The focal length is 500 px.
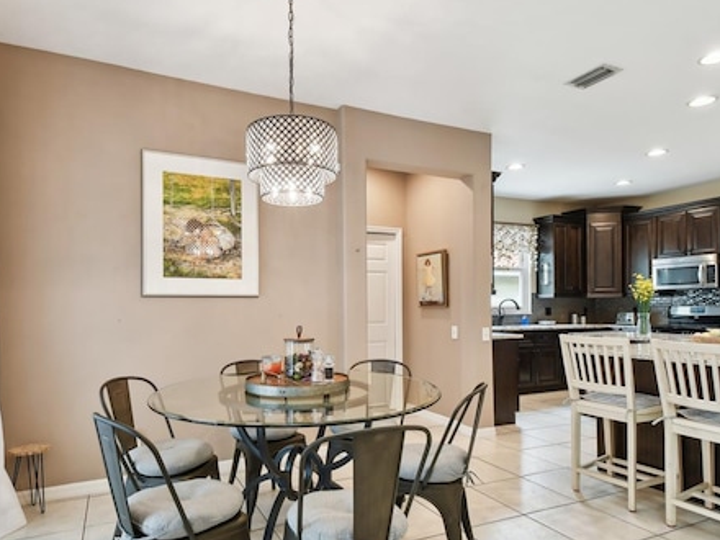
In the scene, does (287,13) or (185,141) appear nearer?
(287,13)

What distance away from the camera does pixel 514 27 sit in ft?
9.96

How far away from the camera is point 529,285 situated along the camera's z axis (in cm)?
773

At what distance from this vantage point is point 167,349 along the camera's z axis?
337cm

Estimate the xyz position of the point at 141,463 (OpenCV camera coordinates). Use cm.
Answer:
(-102, 90, 223)

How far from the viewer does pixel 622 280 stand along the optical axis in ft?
24.1

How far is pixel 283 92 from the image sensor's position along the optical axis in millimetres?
3815

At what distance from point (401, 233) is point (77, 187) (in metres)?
3.45

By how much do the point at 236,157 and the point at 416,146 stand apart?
1.59 m

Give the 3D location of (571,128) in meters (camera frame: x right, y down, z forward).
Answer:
(1.92, -1.28, 4.77)

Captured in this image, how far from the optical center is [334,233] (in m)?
4.08

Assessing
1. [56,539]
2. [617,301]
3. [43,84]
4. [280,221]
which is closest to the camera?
[56,539]

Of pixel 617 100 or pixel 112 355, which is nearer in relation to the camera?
pixel 112 355

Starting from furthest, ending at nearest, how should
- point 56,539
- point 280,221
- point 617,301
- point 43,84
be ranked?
point 617,301
point 280,221
point 43,84
point 56,539

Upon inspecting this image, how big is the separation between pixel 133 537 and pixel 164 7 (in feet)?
8.50

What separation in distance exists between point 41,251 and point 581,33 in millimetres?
3535

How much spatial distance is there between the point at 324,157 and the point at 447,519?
1.80 m

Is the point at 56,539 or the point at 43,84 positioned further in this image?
the point at 43,84

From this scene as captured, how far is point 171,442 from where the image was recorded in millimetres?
2499

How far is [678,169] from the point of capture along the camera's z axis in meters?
6.24

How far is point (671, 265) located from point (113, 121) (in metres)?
6.70

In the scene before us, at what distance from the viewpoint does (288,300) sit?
386 cm

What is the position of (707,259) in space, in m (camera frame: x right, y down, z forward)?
(4.22, -0.11, 6.35)
